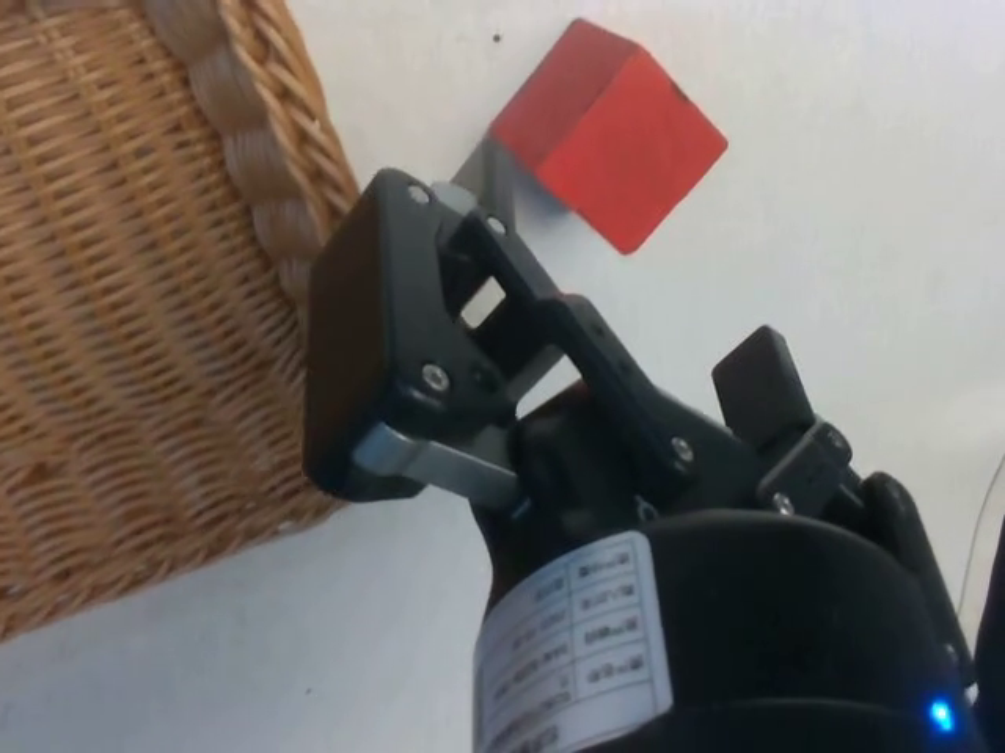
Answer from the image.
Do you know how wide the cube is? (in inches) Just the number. 2.6
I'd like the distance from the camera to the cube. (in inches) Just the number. 11.8
